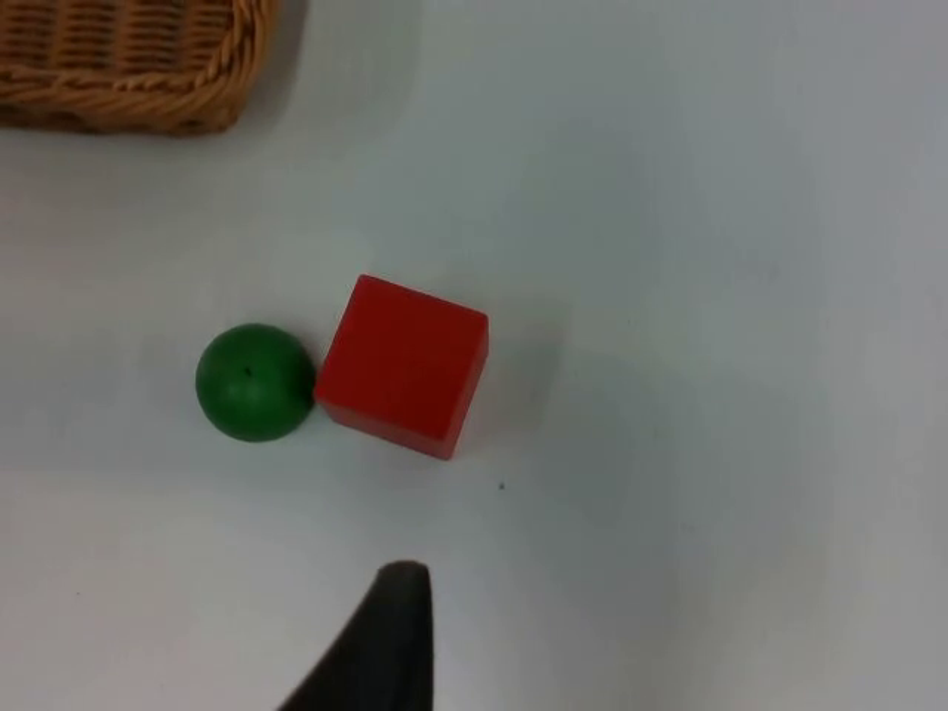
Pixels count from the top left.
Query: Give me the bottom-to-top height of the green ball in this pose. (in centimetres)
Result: approximately 4.1 centimetres
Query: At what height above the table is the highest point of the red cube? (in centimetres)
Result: approximately 5.0 centimetres
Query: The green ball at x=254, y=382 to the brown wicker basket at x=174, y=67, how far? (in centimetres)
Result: approximately 15.7 centimetres
